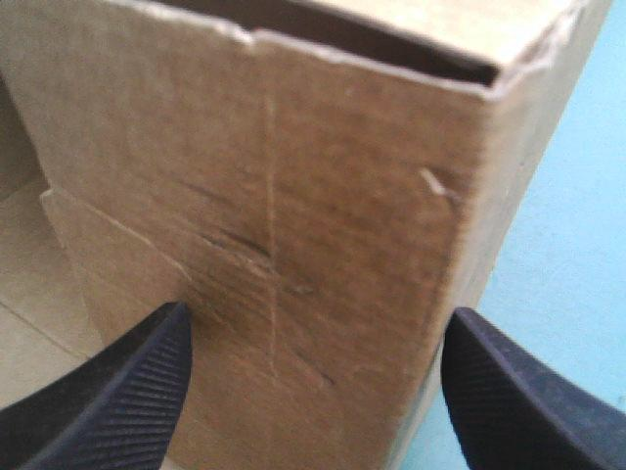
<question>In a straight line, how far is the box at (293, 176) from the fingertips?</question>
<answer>5.6 centimeters.</answer>
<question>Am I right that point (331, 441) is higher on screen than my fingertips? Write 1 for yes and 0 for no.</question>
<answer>0.</answer>
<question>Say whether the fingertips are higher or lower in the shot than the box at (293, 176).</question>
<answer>Lower.</answer>
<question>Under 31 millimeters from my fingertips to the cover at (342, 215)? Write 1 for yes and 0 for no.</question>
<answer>0</answer>
